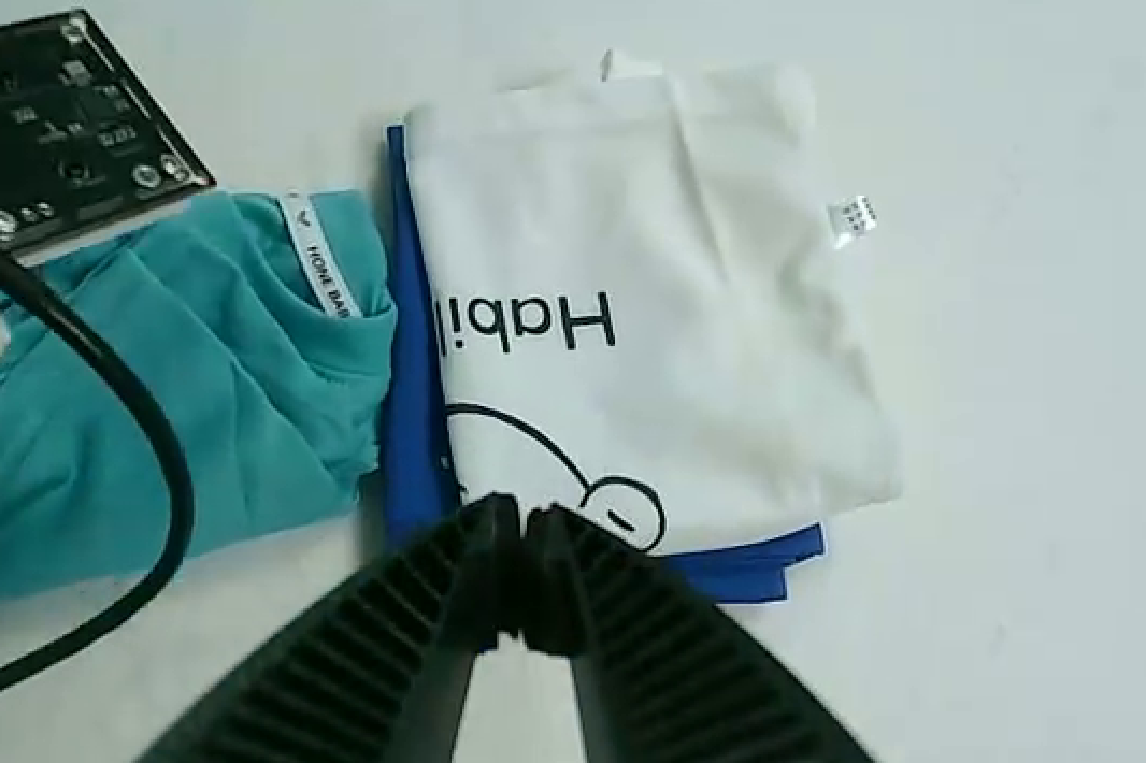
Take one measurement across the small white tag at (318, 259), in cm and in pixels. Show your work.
True span ≈ 4.5 cm
Edges: (289, 194), (343, 316)
Apparent span = √((343 − 289)² + (316 − 194)²) = 133 px
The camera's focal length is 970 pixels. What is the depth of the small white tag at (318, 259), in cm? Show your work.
Depth = focal length × true span / apparent span = 970 × 4.5 / 133 = 32.8 cm
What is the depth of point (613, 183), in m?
0.325
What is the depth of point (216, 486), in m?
0.285
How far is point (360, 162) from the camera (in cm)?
35.1
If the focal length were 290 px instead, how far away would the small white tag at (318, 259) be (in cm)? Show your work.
Depth = focal length × true span / apparent span = 290 × 4.5 / 133 = 9.8 cm
